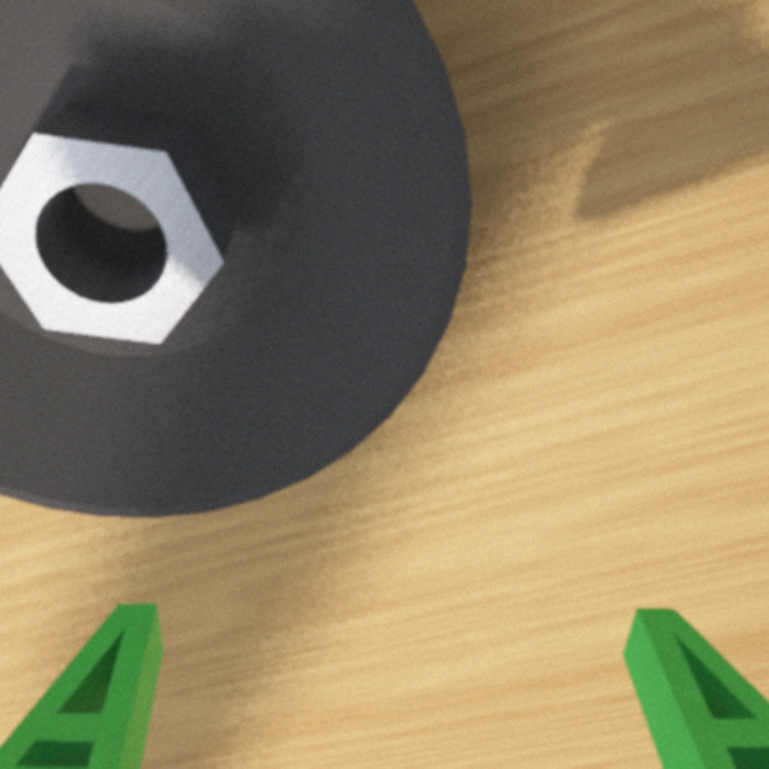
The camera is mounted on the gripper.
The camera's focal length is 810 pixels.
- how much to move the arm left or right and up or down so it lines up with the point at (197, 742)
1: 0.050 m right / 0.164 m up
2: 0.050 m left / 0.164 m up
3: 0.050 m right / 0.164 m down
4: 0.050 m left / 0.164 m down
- 4
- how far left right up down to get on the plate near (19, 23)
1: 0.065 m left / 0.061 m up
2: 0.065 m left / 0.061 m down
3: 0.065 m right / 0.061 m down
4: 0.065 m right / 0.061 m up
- 1
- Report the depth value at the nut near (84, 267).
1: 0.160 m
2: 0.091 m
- 1
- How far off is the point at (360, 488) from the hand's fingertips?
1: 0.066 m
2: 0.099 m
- 2
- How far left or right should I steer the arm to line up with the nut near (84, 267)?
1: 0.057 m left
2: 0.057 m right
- 1
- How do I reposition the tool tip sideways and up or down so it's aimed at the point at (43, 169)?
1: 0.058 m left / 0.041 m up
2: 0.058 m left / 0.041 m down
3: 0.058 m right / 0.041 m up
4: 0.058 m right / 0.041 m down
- 1
